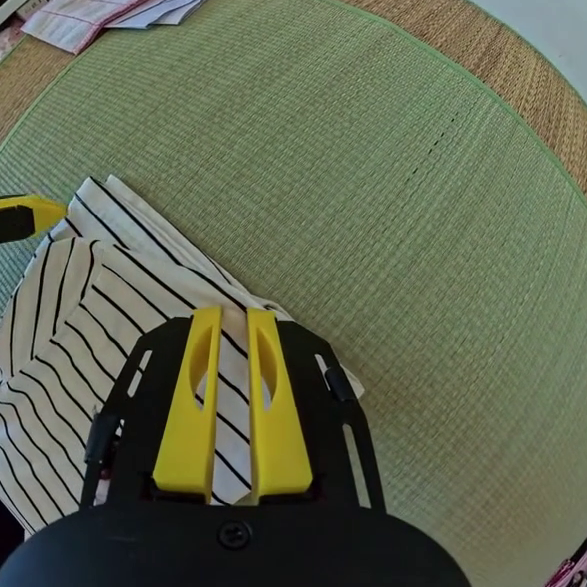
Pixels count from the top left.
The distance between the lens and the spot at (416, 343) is 23cm.
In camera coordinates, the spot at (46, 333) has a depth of 19cm.
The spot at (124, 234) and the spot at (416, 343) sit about 27cm from each other.
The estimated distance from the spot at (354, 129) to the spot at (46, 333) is 34cm.
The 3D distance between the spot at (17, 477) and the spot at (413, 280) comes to 44cm.
